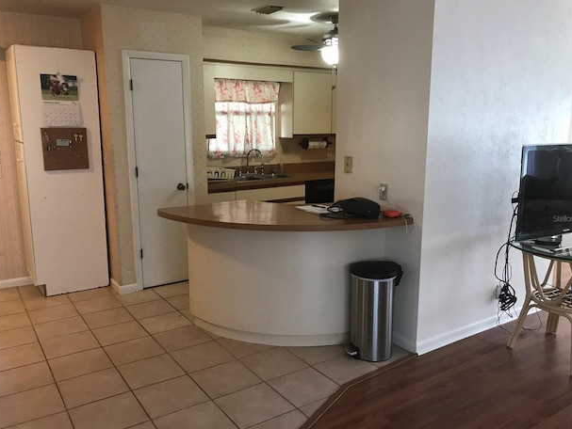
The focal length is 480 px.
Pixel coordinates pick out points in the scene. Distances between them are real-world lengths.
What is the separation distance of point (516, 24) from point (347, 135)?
4.52 feet

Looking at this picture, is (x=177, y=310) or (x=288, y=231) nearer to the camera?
(x=288, y=231)

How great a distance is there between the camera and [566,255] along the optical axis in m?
2.85

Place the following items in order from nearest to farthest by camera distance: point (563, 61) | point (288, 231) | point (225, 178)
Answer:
point (288, 231)
point (563, 61)
point (225, 178)

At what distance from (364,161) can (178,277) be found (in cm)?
229

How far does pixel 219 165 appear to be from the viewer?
5664 mm

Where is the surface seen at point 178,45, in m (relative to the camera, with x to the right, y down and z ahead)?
(-0.98, -1.54, 4.34)

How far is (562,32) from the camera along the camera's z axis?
359 centimetres

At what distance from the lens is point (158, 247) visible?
178 inches

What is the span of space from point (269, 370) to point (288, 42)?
401 centimetres

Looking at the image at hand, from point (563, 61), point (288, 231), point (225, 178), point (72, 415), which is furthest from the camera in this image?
point (225, 178)

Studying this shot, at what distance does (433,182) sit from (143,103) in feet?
8.57

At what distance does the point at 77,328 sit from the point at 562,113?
4142 mm

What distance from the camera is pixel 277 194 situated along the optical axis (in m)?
5.39

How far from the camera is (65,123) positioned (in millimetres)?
4153

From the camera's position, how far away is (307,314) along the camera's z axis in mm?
3281

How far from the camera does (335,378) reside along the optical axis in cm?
290

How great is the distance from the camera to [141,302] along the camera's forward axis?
419cm

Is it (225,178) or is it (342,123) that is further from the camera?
(225,178)

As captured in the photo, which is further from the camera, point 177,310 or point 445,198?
point 177,310

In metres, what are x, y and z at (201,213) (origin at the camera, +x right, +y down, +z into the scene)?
(-0.60, -0.01, 3.35)

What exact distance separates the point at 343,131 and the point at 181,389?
6.94 feet

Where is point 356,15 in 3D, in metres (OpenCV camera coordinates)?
(0.50, -1.40, 3.36)
